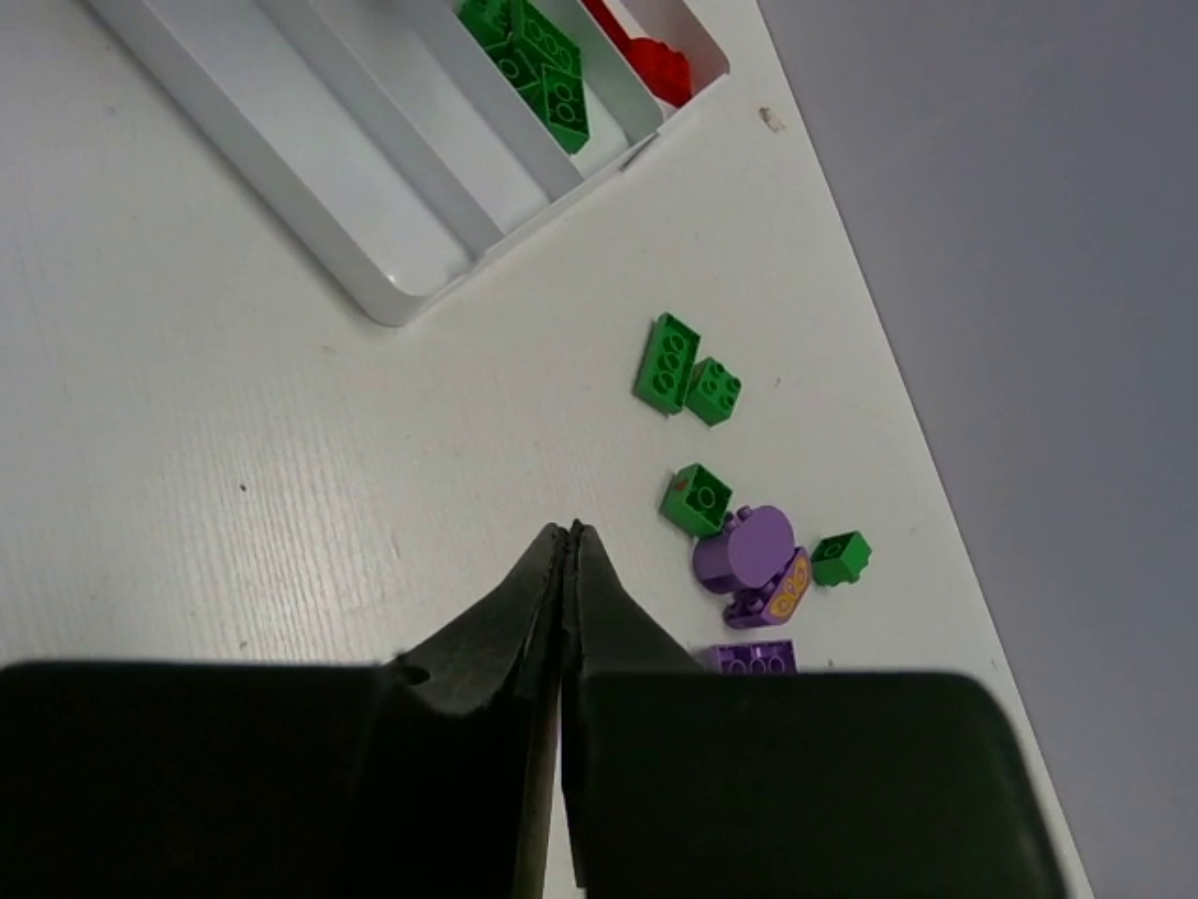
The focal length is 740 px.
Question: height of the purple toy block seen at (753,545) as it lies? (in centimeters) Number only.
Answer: 3.2

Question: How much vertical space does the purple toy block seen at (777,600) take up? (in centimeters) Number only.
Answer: 3.2

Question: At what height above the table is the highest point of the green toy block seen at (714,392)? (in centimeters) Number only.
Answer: 2.2

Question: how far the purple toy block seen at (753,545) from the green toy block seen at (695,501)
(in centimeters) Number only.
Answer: 4.4

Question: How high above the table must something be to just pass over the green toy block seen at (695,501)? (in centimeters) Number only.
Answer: 2.3

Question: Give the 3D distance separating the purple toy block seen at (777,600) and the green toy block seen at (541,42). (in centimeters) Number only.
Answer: 38.7

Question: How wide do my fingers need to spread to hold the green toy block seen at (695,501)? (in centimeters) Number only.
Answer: 3.9

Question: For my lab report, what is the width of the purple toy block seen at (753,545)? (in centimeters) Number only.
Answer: 4.3

